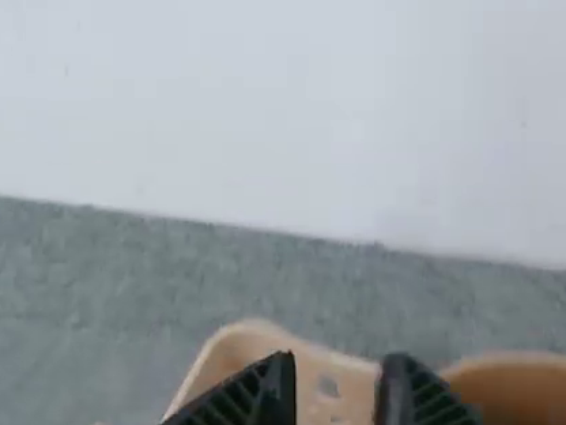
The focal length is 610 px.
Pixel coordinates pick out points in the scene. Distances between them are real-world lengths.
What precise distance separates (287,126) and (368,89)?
58 mm

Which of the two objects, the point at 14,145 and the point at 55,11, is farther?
the point at 14,145

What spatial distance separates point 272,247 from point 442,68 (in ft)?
0.557

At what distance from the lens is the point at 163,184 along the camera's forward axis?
44.7 centimetres

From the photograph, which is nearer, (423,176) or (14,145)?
(423,176)

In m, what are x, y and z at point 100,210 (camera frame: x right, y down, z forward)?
(-0.131, -0.001, 0.458)

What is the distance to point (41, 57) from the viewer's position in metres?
0.392

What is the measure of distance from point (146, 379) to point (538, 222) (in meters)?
0.276

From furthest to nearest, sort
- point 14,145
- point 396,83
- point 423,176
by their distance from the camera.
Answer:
point 14,145
point 423,176
point 396,83

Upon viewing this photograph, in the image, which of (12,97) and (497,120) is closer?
(497,120)

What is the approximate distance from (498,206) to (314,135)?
13.5 centimetres

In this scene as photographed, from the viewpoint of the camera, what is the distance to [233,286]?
1.350ft

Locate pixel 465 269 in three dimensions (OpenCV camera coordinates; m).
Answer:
(0.129, 0.040, 0.423)

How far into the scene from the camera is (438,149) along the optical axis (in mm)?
383

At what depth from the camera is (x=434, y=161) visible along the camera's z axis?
0.390 metres

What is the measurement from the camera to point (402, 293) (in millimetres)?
408

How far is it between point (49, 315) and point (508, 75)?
0.311m

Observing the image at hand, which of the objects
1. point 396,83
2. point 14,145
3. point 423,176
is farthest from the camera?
point 14,145

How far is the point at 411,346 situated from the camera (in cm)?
38.0

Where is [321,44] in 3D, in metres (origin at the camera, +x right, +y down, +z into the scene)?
(0.022, -0.094, 0.350)

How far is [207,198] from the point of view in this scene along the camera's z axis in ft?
1.472

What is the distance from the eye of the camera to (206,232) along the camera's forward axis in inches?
17.49

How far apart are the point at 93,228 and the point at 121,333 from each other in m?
0.092
